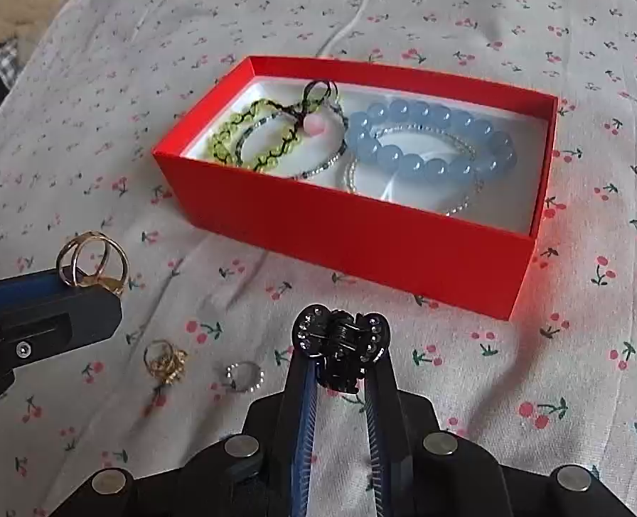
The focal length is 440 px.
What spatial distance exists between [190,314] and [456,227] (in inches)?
5.24

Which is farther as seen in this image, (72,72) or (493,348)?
(72,72)

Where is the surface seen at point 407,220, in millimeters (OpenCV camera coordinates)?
(31, -13, 153)

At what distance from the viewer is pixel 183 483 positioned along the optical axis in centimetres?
6.8

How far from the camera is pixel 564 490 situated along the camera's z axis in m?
0.06

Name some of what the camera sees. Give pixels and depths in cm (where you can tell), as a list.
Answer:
- silver ring (246, 376)
- small gold earring (168, 363): 19.4 cm
- blue bead bracelet (434, 147)
- red box (356, 232): 17.4 cm

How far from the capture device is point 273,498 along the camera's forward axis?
0.07 meters

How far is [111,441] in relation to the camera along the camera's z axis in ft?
0.57

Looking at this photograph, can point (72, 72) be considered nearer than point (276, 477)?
No

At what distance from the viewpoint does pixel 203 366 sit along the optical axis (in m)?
0.19

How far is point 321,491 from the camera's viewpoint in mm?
148

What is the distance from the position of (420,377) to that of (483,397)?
2.7 centimetres

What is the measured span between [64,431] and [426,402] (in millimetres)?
179

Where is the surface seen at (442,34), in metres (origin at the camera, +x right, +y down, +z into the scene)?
(0.094, -0.174, 0.298)

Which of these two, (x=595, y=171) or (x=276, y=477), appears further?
(x=595, y=171)

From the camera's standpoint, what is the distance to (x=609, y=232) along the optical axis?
18.1 centimetres

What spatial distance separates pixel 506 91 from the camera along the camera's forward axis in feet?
0.60

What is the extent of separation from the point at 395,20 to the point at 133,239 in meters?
0.27
